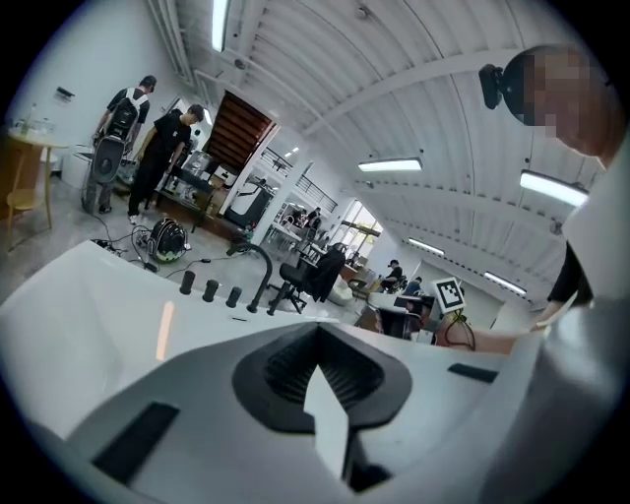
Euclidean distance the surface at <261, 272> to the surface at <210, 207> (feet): 5.3
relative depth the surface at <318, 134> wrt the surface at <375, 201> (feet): -4.8
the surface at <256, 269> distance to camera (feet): 7.9
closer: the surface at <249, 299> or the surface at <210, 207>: surface at <249, 299>
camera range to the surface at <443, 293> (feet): 0.7
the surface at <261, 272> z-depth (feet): 7.9
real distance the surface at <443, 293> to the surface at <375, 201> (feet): 14.3
